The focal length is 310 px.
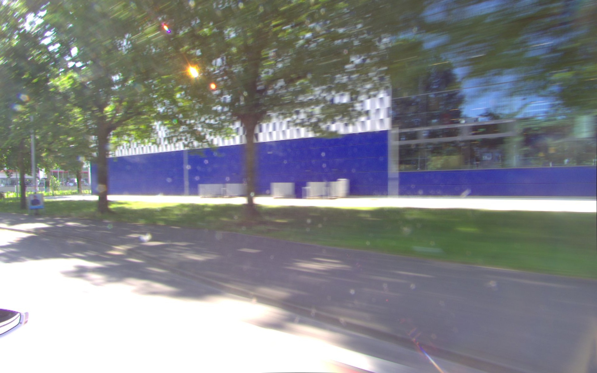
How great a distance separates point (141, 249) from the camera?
765 centimetres

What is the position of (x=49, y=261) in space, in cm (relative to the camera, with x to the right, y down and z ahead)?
(-555, 149, 680)

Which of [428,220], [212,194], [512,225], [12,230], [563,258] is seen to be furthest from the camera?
[212,194]

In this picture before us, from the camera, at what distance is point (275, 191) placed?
24131 mm

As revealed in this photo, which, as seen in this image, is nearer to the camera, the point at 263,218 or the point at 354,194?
the point at 263,218

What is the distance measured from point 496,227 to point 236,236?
25.9 ft

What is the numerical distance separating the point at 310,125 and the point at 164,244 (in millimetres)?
7468

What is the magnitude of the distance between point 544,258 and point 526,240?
2.45 metres

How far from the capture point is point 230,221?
40.6ft

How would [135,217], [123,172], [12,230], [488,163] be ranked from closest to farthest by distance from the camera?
[12,230]
[135,217]
[488,163]
[123,172]

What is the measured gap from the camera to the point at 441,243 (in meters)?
6.47

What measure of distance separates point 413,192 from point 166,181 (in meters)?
26.9

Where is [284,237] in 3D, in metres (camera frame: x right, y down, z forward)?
(-0.41, 1.22, 8.49)

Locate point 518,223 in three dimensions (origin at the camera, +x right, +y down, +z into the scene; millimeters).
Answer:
(7213, 980, 10041)

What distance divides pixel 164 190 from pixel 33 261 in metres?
30.1

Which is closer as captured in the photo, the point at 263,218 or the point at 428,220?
the point at 428,220

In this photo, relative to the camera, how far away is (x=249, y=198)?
11.3 m

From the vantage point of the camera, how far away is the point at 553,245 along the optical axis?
6.78 m

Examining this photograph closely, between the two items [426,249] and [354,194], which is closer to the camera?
[426,249]

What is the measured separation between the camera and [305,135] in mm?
25863

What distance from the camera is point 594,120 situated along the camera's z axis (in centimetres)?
2474

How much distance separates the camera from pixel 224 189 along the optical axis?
100 feet

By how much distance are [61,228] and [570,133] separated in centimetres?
3818
